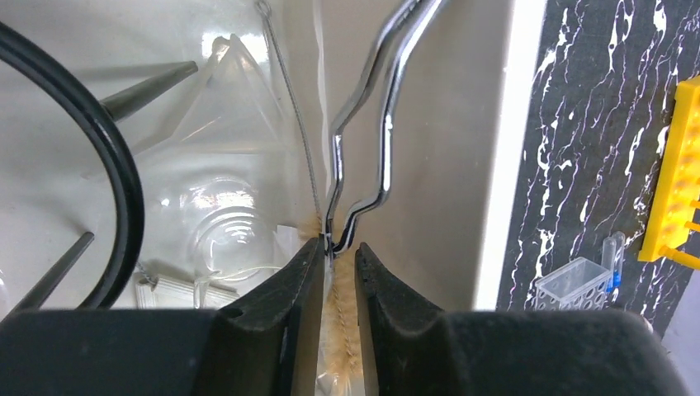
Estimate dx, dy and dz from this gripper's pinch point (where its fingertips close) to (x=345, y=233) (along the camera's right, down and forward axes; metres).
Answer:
(0.003, -0.003, 0.014)

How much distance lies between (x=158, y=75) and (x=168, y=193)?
2.46 inches

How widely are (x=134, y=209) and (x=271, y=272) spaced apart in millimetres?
171

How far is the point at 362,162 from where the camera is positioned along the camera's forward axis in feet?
0.48

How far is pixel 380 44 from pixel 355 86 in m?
0.02

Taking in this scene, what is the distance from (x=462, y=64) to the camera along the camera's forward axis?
9.3 centimetres

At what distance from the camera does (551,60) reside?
0.28 m

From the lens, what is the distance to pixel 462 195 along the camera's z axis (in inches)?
4.09

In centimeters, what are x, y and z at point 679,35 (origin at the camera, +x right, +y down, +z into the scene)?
(32.6, -16.1, 34.3)

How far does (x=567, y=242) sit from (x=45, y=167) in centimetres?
45.2

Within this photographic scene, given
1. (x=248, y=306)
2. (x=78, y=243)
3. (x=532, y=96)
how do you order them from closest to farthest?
(x=248, y=306), (x=78, y=243), (x=532, y=96)

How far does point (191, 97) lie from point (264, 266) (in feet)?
0.37

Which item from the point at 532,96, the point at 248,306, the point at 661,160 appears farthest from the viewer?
the point at 661,160

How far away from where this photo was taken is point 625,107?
0.35m

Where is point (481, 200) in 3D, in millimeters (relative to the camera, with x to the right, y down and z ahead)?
(38, 0, 99)

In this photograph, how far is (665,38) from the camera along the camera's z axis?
33.4 centimetres

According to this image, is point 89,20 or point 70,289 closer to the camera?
point 89,20

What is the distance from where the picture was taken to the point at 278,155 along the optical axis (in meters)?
0.21

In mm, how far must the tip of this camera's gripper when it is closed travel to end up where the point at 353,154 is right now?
38

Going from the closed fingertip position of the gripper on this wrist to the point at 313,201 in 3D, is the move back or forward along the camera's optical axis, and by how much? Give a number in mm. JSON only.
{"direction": "forward", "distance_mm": 63}

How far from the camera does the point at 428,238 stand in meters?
0.12

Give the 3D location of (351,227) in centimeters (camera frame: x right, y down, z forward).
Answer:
(0.3, 1.2, 16.3)

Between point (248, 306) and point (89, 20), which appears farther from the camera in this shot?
point (89, 20)

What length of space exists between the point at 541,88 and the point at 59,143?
0.33 meters

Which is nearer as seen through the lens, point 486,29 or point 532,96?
point 486,29

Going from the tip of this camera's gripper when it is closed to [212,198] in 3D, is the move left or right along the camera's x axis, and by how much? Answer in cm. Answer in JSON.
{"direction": "left", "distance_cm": 7.4}

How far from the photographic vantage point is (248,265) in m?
0.23
